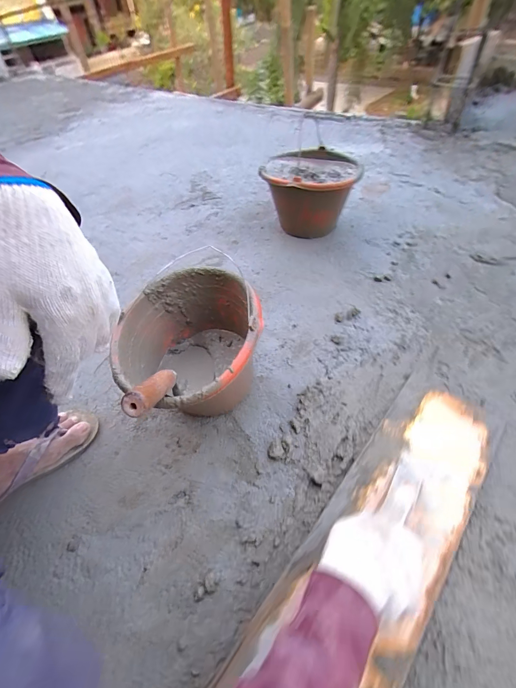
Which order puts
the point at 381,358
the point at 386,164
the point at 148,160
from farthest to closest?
the point at 148,160 > the point at 386,164 > the point at 381,358

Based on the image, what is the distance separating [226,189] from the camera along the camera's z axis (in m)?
1.16

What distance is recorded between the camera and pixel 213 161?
1332 millimetres

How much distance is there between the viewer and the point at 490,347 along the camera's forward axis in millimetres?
641

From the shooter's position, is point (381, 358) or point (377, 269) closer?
point (381, 358)

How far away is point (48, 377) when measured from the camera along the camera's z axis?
27.3 centimetres

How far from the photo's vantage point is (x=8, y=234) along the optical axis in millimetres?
230

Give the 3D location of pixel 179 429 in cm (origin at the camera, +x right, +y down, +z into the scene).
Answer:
(-13.5, 14.6, 56.9)

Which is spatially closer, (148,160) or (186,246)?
(186,246)

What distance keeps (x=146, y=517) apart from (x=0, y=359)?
34.2 cm

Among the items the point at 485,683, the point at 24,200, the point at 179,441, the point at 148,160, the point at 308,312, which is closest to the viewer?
the point at 24,200

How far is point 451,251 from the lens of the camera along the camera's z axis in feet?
2.77

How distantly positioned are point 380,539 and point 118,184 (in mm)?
1335

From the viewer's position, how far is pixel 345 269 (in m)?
0.82

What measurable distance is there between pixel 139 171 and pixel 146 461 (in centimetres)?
114.5

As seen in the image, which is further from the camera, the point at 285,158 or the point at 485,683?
the point at 285,158

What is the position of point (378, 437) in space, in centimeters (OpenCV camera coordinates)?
(19.1, 14.8, 53.0)

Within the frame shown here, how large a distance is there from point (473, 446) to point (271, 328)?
40.5 centimetres

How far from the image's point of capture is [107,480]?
1.710ft

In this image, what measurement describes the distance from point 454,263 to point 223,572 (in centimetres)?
81.4

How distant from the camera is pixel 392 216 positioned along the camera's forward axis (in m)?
0.95

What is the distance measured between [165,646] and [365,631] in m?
0.25

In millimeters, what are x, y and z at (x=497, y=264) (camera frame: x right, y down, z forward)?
(565, -189, 787)
